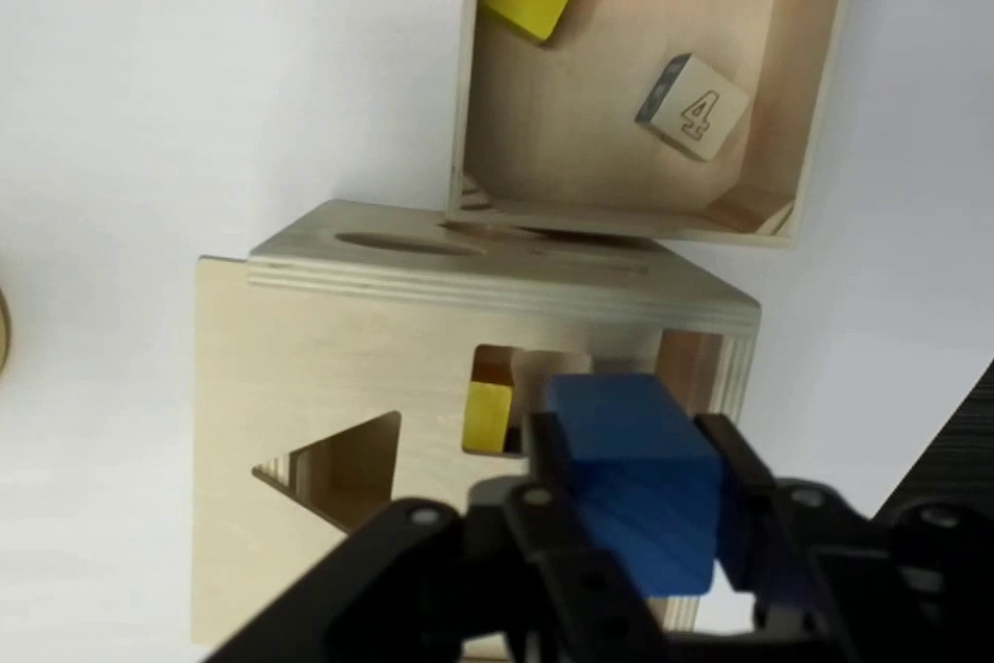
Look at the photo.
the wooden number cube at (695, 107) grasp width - 0.036m
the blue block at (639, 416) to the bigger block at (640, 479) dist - 0.021m
